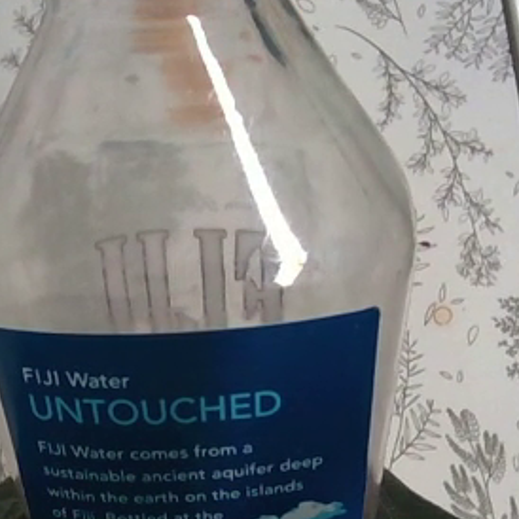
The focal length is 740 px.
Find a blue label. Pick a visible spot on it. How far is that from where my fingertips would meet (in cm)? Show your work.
Where the fingertips would meet: at (211, 445), depth ≈ 14.9 cm
Blue label: at (194, 463), depth ≈ 8.0 cm
Forward = object depth - fingertip depth = 8.0 - 14.9 = -6.9 cm
Right of the fingertips ≈ -0.2 cm
Down from the fingertips ≈ -0.7 cm
Total distance = sqrt(forward^2 + right^2 + down^2) = sqrt((-6.9)^2 + (-0.2)^2 + (-0.7)^2) = 6.9 cm
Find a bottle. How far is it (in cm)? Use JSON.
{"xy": [180, 245], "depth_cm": 7.2}
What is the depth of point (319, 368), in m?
0.075
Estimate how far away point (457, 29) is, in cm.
31.8
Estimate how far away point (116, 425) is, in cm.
7.7
